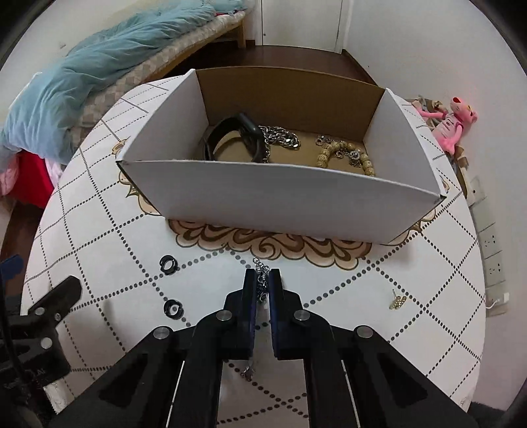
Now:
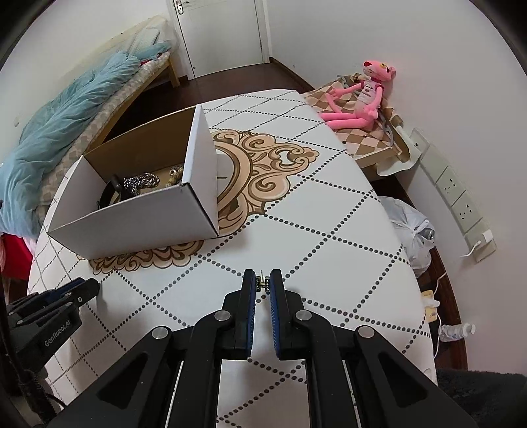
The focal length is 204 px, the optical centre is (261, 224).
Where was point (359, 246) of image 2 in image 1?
[469, 284]
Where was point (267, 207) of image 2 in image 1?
[422, 227]
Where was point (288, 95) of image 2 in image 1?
[410, 108]
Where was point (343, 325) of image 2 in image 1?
[452, 346]
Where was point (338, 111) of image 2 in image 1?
hidden
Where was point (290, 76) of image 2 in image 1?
[360, 75]
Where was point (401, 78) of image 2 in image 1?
[480, 127]
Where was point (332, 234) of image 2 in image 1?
[458, 268]
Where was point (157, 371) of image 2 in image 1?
on the gripper
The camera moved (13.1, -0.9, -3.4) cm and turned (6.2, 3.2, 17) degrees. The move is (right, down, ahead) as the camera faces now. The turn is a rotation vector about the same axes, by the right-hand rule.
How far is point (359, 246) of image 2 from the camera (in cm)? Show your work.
Same point in image 1: (469, 284)
Lens distortion: too large to triangulate
Depth ~ 15.6 cm
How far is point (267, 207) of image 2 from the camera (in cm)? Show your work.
Same point in image 1: (422, 227)
Lens distortion: too large to triangulate
Depth ~ 18.6 cm
